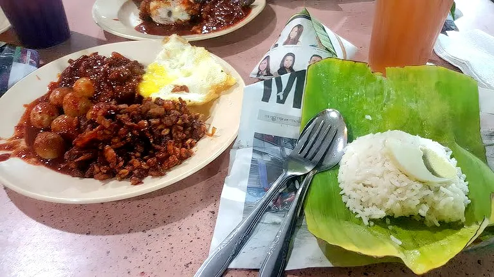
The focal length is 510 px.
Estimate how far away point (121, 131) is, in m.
0.444
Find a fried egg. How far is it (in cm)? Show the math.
Location: (184, 74)
Endpoints: (145, 72), (235, 80)
Size in pixels = sqrt((235 - 145)**2 + (80 - 72)**2) = 90 px
Physical size ~ 9.4 cm
Depth = focal length * physical size / size in pixels = 510 * 9.4 / 90 = 53.3 cm
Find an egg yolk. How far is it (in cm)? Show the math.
Location: (154, 80)
Endpoints: (139, 93), (165, 69)
Size in pixels = sqrt((165 - 139)**2 + (93 - 69)**2) = 35 px
Physical size ~ 3.7 cm
Depth = focal length * physical size / size in pixels = 510 * 3.7 / 35 = 53.9 cm
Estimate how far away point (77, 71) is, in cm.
53.5
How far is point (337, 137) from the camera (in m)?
0.433
